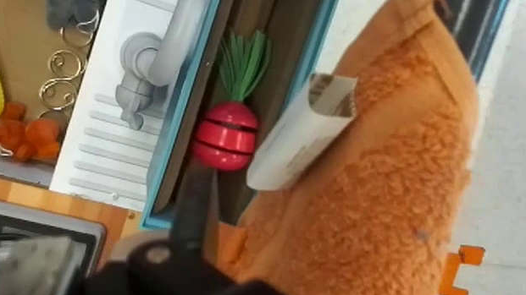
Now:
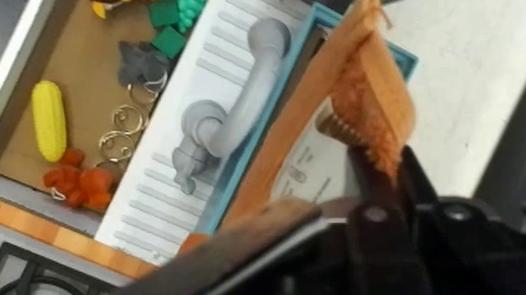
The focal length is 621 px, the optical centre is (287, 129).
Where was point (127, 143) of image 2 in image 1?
[69, 89]
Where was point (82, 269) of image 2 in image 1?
[42, 221]
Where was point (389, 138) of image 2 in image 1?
moved
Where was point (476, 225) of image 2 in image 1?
on the gripper
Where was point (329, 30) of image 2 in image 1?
out of view
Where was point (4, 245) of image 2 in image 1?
out of view
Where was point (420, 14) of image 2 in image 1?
out of view
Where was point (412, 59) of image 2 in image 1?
out of view
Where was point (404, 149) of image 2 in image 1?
moved
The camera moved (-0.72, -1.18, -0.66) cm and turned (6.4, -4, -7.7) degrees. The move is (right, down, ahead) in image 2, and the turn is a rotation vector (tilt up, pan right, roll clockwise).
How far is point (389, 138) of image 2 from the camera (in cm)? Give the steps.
In image 1: it moved, so can't triangulate
Estimated depth ≈ 15.8 cm
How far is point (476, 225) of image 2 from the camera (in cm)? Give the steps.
In image 1: it moves with the camera, so can't triangulate
Estimated depth ≈ 12.3 cm
